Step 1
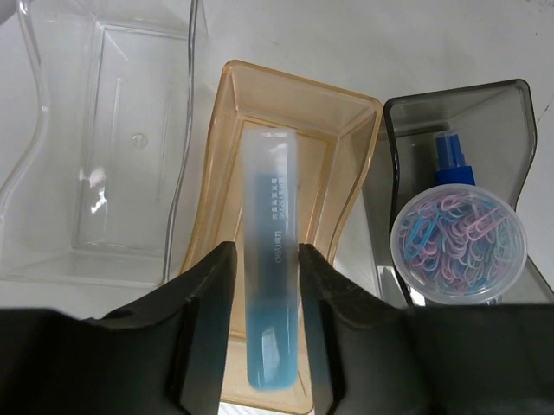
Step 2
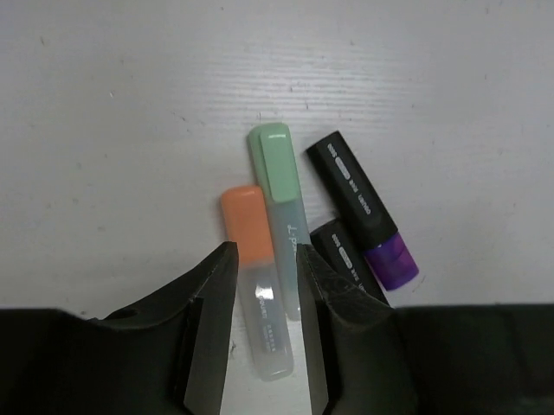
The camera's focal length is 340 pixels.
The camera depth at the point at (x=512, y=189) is 24.2 centimeters.
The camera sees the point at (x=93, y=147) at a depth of 18.4 centimeters.
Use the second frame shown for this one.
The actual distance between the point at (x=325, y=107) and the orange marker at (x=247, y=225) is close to 8.8 centimeters.
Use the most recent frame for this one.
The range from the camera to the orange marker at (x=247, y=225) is 19.2 centimeters.
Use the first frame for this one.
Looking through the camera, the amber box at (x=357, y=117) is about 18.7 centimeters away.
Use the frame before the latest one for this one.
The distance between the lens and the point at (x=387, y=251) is 22.9 centimeters.
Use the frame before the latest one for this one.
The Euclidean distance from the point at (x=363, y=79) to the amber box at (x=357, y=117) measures 5.9 centimeters.
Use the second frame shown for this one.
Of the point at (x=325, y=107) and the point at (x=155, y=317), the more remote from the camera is the point at (x=325, y=107).
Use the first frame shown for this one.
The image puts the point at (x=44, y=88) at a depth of 21.2 centimeters.
